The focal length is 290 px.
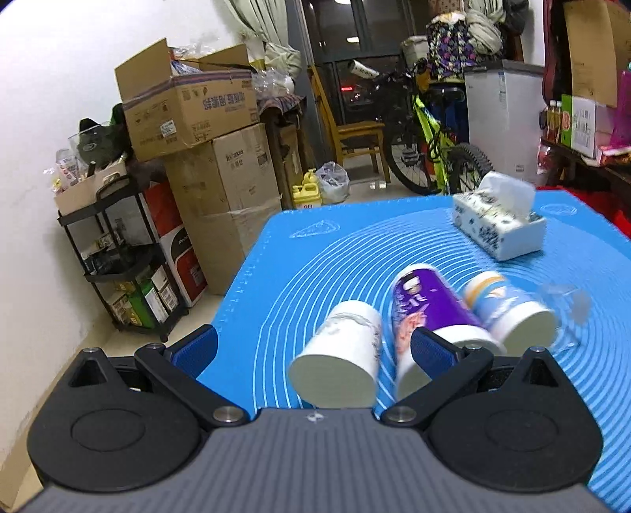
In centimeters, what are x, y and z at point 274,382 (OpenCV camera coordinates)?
(-3.7, 11.0, 24.4)

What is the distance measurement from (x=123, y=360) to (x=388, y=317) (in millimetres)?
253

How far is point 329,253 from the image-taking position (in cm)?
42.3

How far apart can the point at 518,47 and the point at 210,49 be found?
79.86 inches

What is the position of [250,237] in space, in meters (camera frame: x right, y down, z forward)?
(-0.233, -0.072, 1.034)

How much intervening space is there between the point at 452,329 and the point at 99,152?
1076mm

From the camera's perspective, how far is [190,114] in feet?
2.369

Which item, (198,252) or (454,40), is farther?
(454,40)

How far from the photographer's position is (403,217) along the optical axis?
0.485 m

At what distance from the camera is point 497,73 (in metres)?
1.032

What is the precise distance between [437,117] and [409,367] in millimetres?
1153

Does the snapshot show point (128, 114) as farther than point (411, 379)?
Yes

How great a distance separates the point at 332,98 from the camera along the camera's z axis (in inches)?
104.95

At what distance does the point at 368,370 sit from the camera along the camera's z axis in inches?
7.07

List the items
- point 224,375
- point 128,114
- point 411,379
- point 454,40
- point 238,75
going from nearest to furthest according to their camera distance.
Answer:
1. point 411,379
2. point 224,375
3. point 128,114
4. point 238,75
5. point 454,40

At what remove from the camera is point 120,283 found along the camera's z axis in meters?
0.952

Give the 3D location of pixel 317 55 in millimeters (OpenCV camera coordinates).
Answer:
(15, -1764, 2136)

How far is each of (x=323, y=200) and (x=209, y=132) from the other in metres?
1.058

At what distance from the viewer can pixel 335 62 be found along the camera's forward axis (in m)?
2.527

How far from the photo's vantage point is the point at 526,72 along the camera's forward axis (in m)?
0.905

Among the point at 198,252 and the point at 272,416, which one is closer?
the point at 272,416

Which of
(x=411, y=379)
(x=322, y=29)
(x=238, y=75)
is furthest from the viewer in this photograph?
(x=322, y=29)

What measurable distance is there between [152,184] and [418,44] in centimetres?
230.7
